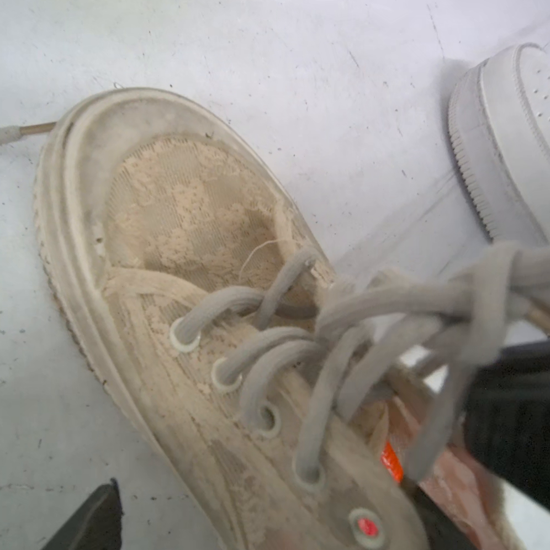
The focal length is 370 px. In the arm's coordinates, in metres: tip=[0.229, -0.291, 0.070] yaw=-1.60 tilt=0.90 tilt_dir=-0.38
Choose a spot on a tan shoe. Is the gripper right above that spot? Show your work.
Tan shoe: at (189, 232)
Where the gripper would land: (247, 499)
Offset right in the picture ≈ -0.015 m
Offset up in the picture ≈ 0.077 m
Picture right, in the arm's axes = (cos(yaw), sin(yaw)) = (cos(-1.60), sin(-1.60)) = (-0.029, -1.000)
Picture up, in the arm's axes = (-sin(yaw), cos(yaw)) = (1.000, -0.029)
Move = offset right × picture right + offset up × picture up = -0.015 × (-0.029, -1.000) + 0.077 × (1.000, -0.029) = (0.077, 0.013) m
New position = tip + move = (0.229, -0.291) + (0.077, 0.013) = (0.306, -0.278) m
Length of the move = √(0.077² + 0.013²) = 0.078 m
Lined up (within 0.02 m)? 0.078 ≥ 0.02, so no
